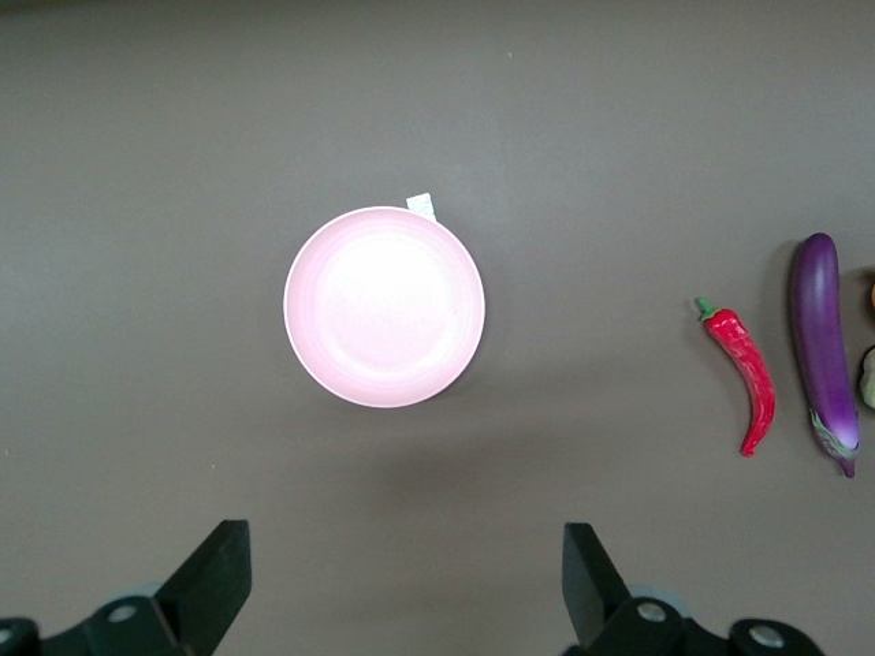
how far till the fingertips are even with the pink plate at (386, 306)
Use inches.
15.0
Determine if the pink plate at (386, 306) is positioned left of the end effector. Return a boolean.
True
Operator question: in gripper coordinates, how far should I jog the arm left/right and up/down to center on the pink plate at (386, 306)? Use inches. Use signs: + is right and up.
(-1.8, 2.2)
